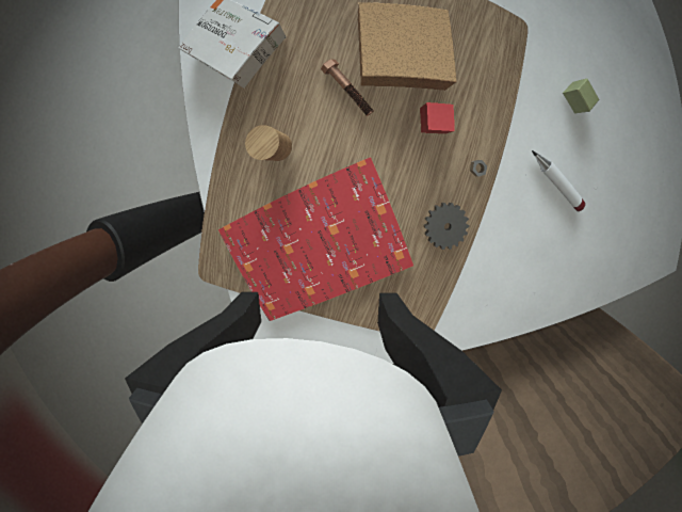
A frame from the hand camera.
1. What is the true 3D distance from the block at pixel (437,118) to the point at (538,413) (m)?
roughly 0.552 m
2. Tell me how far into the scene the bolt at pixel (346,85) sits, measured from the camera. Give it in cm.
Close to 23.0 cm.
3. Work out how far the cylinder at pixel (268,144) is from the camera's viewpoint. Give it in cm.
Approximately 20.9 cm.
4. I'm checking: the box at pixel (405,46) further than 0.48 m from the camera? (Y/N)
N
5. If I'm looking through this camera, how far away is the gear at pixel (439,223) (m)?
0.275 m or so.
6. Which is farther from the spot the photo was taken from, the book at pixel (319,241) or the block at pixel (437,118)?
The book is more distant.
